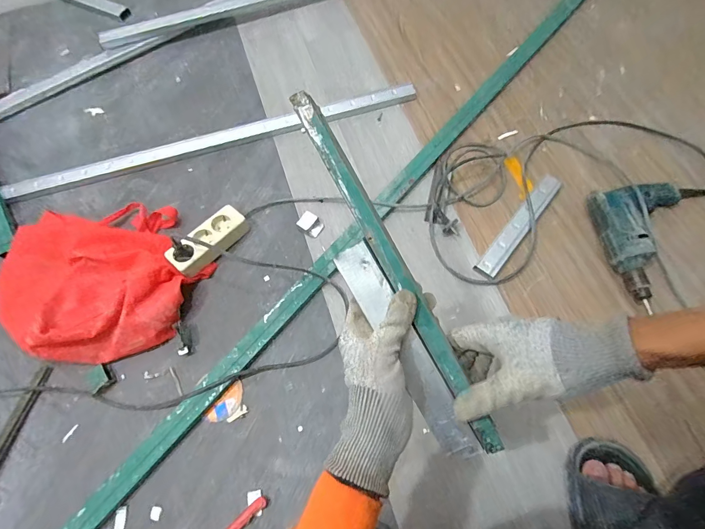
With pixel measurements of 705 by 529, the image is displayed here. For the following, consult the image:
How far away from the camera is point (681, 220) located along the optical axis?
697mm

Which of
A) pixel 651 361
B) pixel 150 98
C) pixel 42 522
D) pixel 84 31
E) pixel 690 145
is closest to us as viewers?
pixel 651 361

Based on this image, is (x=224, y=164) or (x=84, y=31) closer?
(x=224, y=164)

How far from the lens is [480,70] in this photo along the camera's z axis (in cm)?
89.2

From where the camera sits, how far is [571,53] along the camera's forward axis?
0.926 m

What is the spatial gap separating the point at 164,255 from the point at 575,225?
79.0 centimetres

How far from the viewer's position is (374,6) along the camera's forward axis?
1005 millimetres

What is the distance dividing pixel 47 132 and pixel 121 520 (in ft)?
2.792

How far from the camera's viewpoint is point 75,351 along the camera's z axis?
617 millimetres

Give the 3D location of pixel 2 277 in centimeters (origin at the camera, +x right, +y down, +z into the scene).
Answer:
(-60.9, 2.3, 63.0)

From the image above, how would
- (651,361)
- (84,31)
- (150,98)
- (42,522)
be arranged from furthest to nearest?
(84,31) > (150,98) > (42,522) > (651,361)

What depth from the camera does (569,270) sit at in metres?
0.683

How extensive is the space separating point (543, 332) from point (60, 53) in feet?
4.377

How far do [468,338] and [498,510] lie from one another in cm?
35.6

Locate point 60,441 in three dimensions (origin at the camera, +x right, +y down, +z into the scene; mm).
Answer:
(-489, 295, 606)

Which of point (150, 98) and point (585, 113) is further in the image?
point (150, 98)

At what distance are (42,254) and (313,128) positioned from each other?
605 millimetres

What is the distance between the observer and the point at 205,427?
23.32 inches

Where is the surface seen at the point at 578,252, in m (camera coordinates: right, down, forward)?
(0.436, -0.023, 0.696)

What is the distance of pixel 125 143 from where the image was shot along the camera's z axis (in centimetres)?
85.3

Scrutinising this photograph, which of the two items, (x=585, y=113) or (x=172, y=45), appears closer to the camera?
(x=585, y=113)

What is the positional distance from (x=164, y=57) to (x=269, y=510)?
1084mm

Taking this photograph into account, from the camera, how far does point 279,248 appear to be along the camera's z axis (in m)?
0.719
